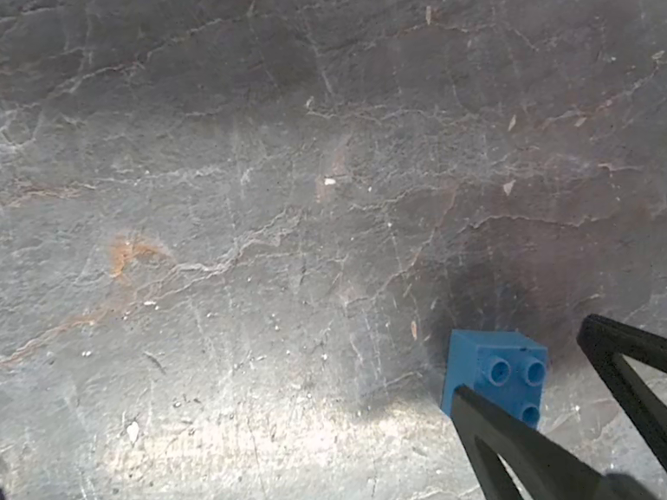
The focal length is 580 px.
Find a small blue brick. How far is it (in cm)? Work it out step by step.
Pixel: (500, 363)
Endpoints: (447, 368), (542, 382)
Size in pixels = √((542 − 447)² + (382 − 368)²) = 96 px
Actual size ≈ 3.5 cm
Depth = focal length × actual size ÷ size in pixels = 580 × 3.5 ÷ 96 = 21.1 cm
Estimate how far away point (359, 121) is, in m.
0.216
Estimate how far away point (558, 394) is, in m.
0.253
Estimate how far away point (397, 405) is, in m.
0.231
